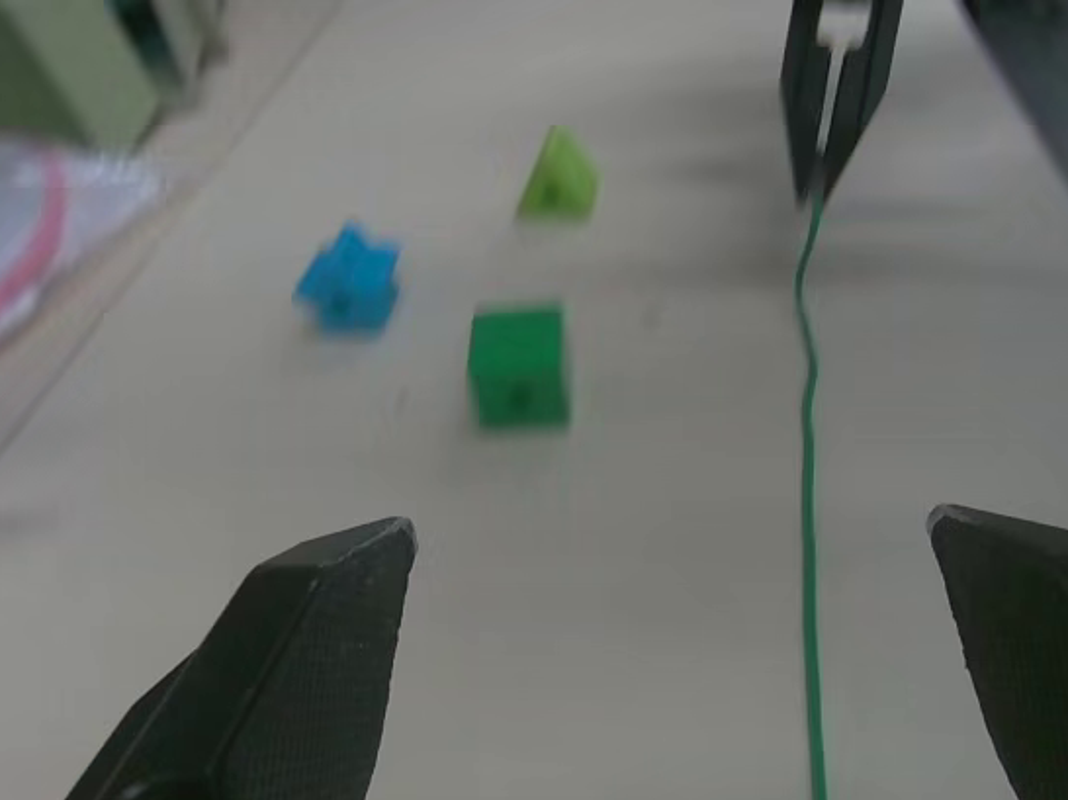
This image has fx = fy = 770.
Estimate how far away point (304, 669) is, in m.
0.067
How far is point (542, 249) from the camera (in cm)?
30.5
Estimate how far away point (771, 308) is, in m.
0.267
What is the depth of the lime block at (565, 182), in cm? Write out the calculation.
Physical size ≈ 2.7 cm
Opposite edges: (533, 169), (595, 194)
Size in pixels = √((595 - 533)² + (194 - 169)²) = 67 px
Depth = focal length × physical size / size in pixels = 770 × 2.7 / 67 = 31.0 cm
